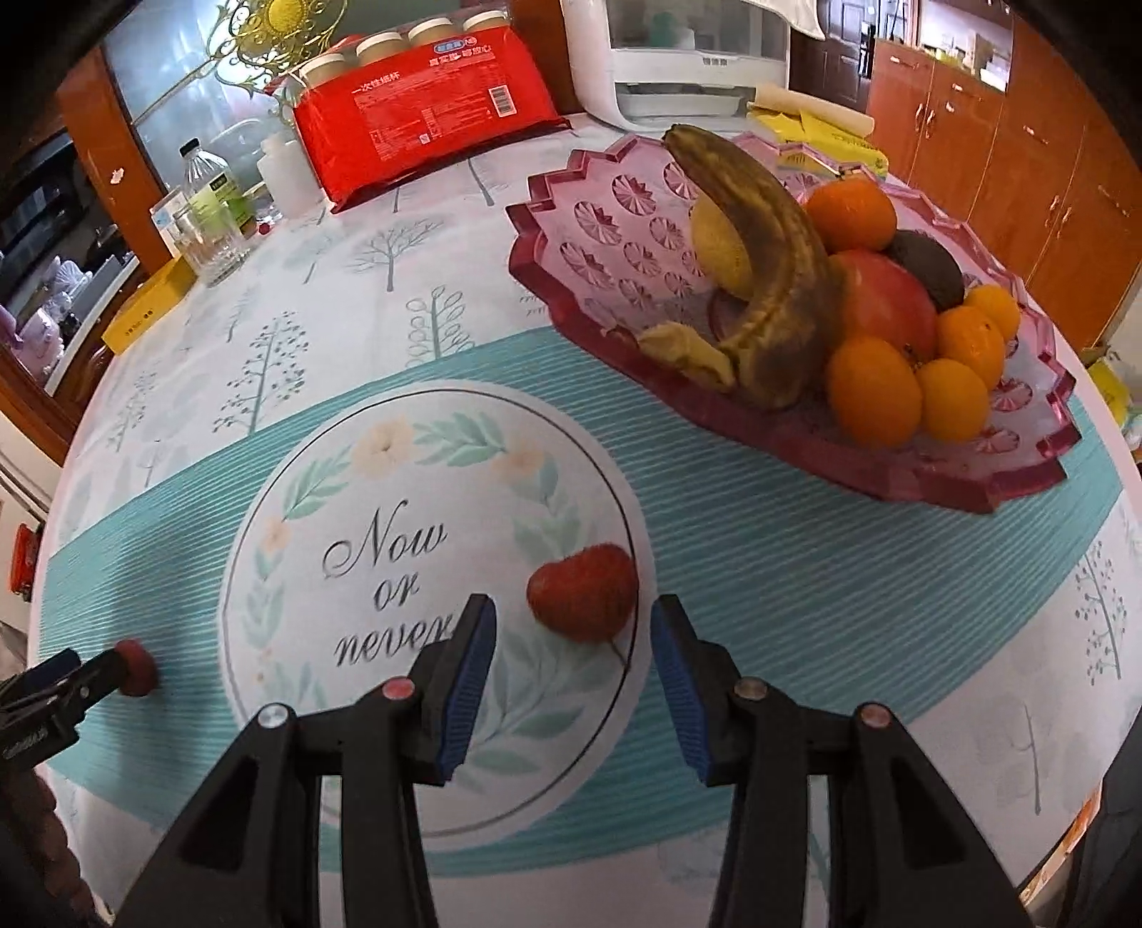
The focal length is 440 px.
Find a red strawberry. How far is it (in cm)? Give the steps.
Position in the image: (584, 594)
Edges: (536, 618), (637, 578)
Span in pixels = √((637 − 536)² + (618 − 578)²) = 109 px
Physical span ≈ 3.2 cm
Depth = focal length × physical span / span in pixels = 440 × 3.2 / 109 = 12.9 cm
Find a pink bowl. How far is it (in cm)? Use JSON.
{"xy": [600, 249], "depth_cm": 18.1}
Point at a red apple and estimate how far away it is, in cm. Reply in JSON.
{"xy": [886, 304], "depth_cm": 12.1}
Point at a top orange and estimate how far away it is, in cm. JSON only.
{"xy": [850, 210], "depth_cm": 12.9}
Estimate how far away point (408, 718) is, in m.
0.070
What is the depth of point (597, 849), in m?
0.105
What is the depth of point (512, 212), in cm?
15.1
